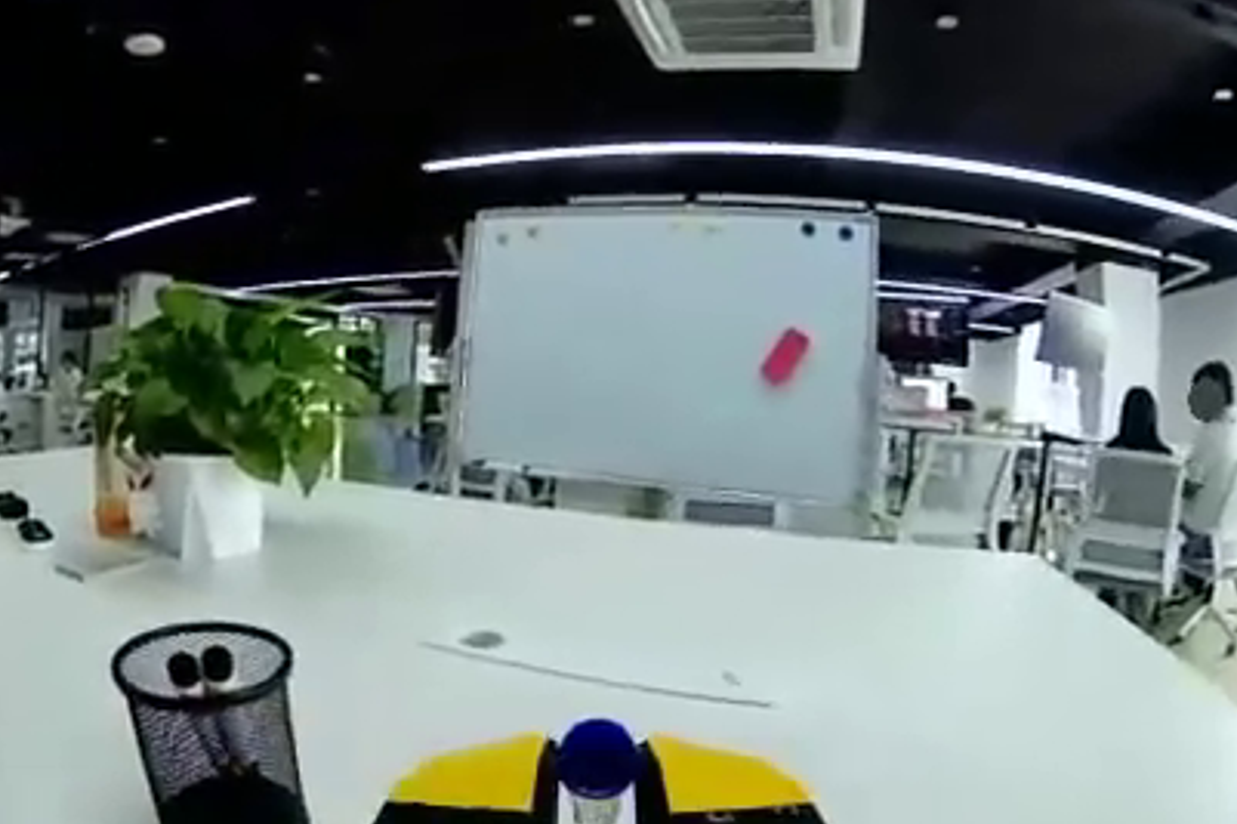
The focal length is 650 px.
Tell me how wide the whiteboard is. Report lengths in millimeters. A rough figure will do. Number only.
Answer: 599
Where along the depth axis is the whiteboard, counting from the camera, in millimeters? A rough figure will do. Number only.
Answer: 1329
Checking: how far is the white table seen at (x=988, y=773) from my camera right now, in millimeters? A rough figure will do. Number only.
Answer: 319
